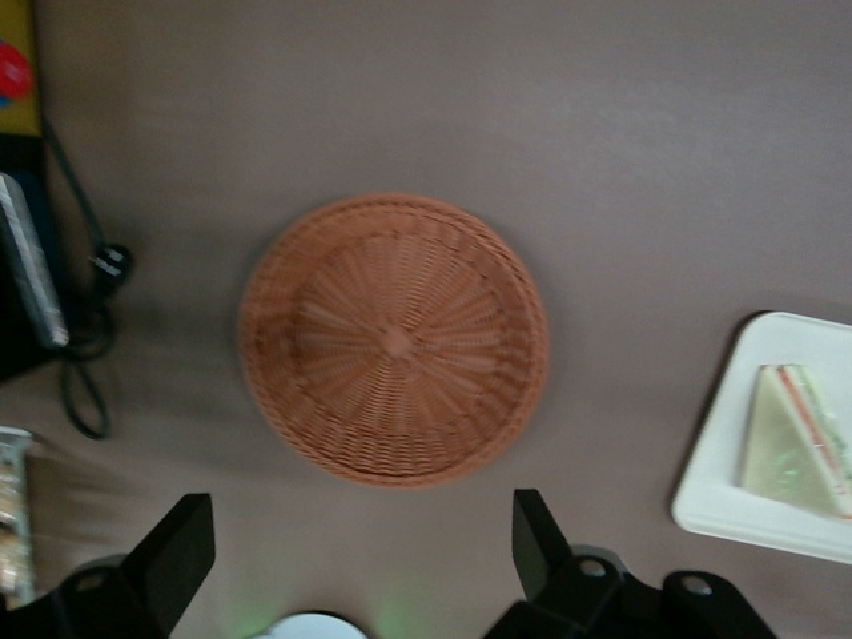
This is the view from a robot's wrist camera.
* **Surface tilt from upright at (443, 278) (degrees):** 88
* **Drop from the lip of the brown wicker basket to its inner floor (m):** 0.042
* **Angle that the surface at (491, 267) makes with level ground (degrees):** 55
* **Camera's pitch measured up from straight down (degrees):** 16
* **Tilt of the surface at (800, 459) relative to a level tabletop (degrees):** 4
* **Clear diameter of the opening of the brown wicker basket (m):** 0.275
